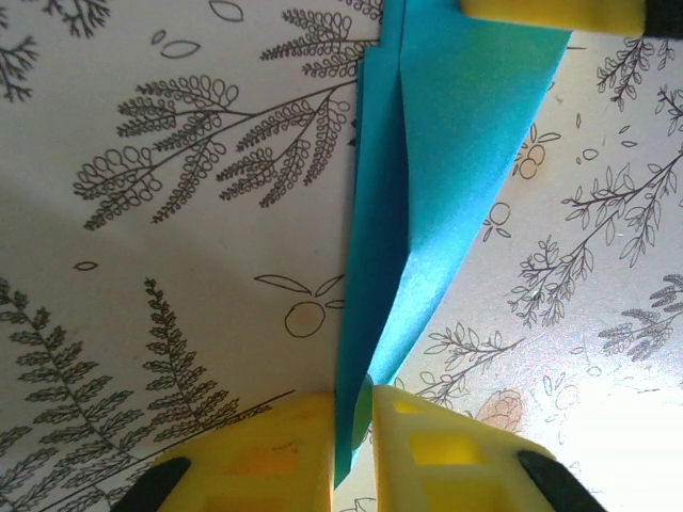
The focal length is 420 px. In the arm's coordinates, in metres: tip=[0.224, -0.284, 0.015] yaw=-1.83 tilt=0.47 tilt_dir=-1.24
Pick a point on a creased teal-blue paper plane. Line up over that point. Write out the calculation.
Creased teal-blue paper plane: at (454, 85)
Where the gripper would land: (353, 408)
Error right in the picture ~ 0.022 m
Error up in the picture ~ 0.069 m
Picture right, in the arm's axes = (cos(yaw), sin(yaw)) = (cos(-1.83), sin(-1.83)) = (-0.256, -0.967)
Picture up, in the arm's axes = (-sin(yaw), cos(yaw)) = (0.967, -0.256)
Move = error right * picture right + error up * picture up = 0.022 * (-0.256, -0.967) + 0.069 * (0.967, -0.256) = (0.061, -0.039) m
New position = tip + move = (0.224, -0.284) + (0.061, -0.039) = (0.285, -0.323) m
Length of the move = sqrt(0.061**2 + (-0.039)**2) = 0.072 m
Lined up before moving (within 0.02 m)? 0.072 >= 0.02, so no
